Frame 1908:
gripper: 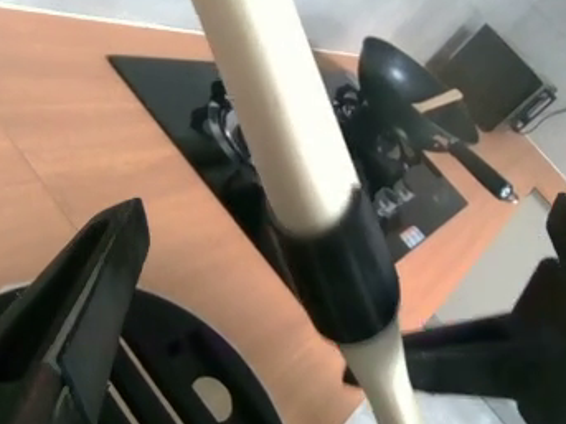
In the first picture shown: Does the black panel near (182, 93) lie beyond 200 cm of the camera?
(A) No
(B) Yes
(A) No
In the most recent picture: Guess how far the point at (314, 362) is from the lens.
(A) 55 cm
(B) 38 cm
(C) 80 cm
(A) 55 cm
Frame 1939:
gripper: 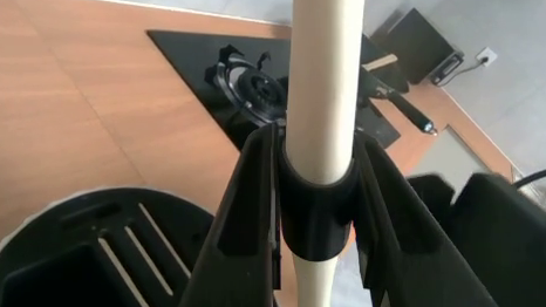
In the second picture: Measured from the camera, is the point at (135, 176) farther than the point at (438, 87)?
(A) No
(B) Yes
(A) No
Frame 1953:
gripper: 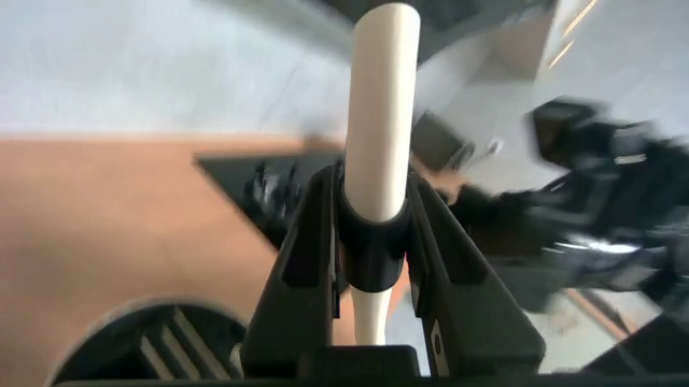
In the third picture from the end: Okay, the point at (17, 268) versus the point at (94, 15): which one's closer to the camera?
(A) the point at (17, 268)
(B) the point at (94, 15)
(A) the point at (17, 268)
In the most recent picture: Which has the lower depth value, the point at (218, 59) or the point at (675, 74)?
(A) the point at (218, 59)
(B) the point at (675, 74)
(A) the point at (218, 59)
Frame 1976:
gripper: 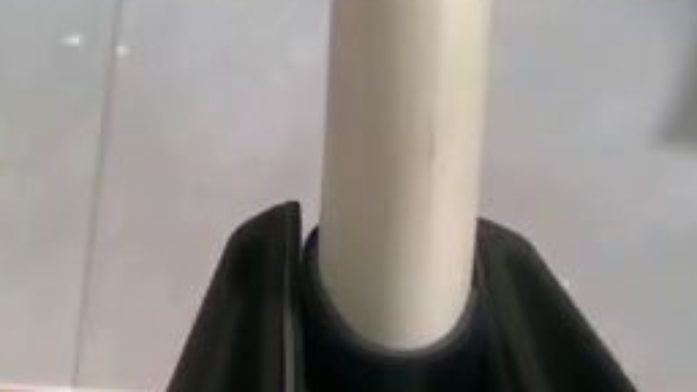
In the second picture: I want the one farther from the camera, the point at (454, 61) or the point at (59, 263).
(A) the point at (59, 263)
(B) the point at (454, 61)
(B) the point at (454, 61)
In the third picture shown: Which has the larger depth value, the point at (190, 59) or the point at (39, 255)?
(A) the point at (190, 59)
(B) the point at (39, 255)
(A) the point at (190, 59)
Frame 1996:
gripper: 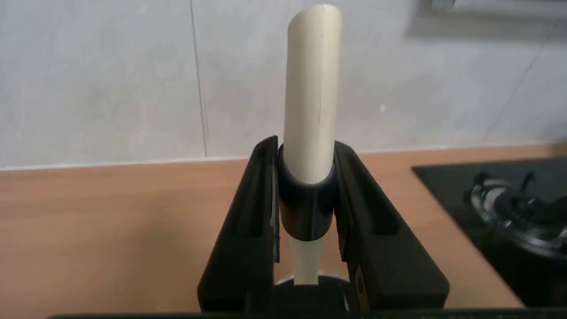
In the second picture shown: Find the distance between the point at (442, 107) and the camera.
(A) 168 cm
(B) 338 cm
(A) 168 cm
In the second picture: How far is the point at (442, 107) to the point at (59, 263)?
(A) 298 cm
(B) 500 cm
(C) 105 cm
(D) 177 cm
(D) 177 cm
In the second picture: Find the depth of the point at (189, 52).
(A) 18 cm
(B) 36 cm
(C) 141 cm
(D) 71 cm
(D) 71 cm
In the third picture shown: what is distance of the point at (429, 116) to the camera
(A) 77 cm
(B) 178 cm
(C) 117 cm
(B) 178 cm
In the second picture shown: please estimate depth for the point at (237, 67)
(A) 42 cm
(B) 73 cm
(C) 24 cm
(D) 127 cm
(B) 73 cm
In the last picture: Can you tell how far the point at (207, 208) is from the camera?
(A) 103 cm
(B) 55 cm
(B) 55 cm
